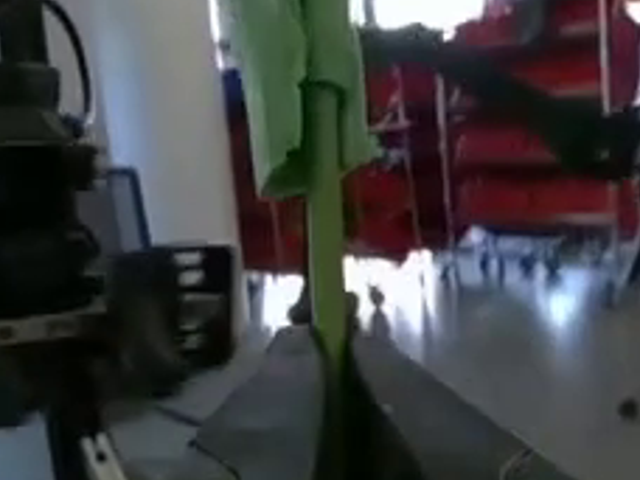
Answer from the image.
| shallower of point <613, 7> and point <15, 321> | point <15, 321> |
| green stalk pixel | <329, 268> |
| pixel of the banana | Not in the image. |
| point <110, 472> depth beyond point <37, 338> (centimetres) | 35.0 |
